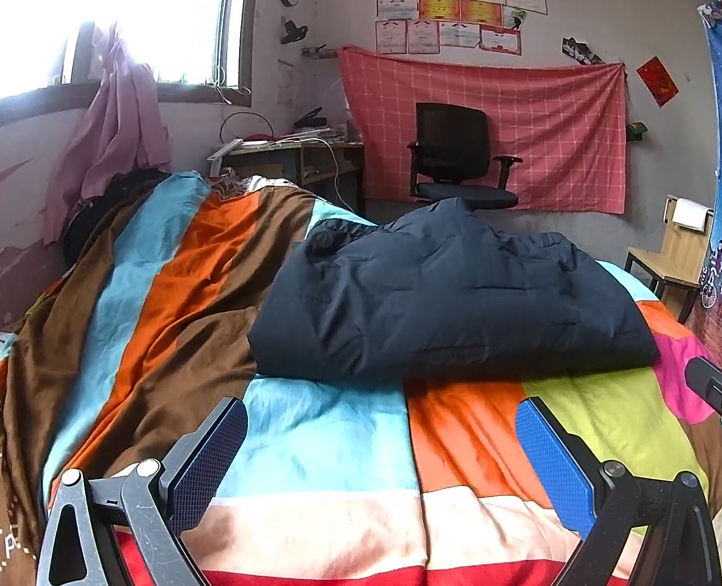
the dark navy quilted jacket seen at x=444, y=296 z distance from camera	0.316m
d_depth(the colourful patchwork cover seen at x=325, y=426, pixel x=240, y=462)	0.051m
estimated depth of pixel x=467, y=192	1.454m
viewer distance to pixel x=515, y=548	0.159m
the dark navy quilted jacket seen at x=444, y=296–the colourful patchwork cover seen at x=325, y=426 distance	0.179m
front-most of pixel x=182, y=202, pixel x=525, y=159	pixel x=182, y=202
